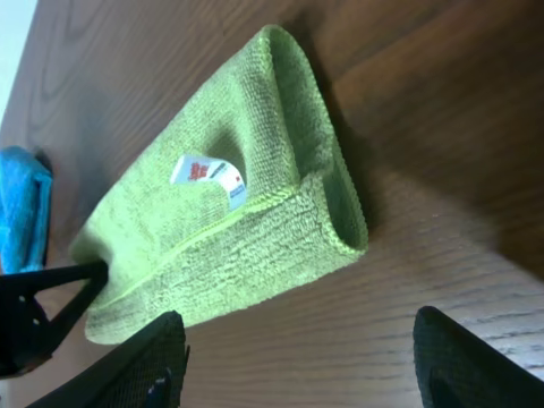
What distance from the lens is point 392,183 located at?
0.430 feet

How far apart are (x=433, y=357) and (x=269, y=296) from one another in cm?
9.4

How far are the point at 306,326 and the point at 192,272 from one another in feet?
0.223

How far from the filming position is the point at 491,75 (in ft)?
0.345

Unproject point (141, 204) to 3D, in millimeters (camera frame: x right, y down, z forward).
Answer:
(-81, 0, 233)

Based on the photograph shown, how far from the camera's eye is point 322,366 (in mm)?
163

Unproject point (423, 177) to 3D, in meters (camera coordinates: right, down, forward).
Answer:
(0.052, -0.009, 0.123)

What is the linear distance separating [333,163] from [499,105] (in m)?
0.057

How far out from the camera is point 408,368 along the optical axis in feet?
0.434

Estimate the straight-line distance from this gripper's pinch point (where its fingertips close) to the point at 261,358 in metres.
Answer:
0.110

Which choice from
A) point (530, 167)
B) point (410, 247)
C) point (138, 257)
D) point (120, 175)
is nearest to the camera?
point (530, 167)

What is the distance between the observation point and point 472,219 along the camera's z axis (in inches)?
4.41

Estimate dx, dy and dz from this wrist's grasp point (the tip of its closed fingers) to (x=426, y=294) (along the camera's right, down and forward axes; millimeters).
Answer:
(49, -3, 30)

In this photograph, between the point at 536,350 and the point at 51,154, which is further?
the point at 51,154

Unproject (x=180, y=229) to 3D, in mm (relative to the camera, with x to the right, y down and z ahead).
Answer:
(-50, 14, 206)

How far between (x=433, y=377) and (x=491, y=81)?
0.085 m

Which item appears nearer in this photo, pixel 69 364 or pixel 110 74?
pixel 110 74

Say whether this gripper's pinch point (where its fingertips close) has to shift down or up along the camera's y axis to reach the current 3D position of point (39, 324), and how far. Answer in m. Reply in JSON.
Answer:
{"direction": "down", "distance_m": 0.057}

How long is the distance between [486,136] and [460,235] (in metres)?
0.032

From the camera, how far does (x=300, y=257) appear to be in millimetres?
141

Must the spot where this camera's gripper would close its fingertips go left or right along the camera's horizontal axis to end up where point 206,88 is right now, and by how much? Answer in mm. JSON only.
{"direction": "left", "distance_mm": 34}

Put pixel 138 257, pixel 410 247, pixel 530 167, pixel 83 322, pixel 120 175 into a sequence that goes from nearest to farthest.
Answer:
pixel 530 167 → pixel 410 247 → pixel 138 257 → pixel 120 175 → pixel 83 322

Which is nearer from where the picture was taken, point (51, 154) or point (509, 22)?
point (509, 22)

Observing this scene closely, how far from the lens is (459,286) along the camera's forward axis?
116 millimetres

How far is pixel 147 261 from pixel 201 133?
10.8 cm

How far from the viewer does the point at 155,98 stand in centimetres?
25.6

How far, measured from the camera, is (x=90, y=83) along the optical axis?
0.343 meters
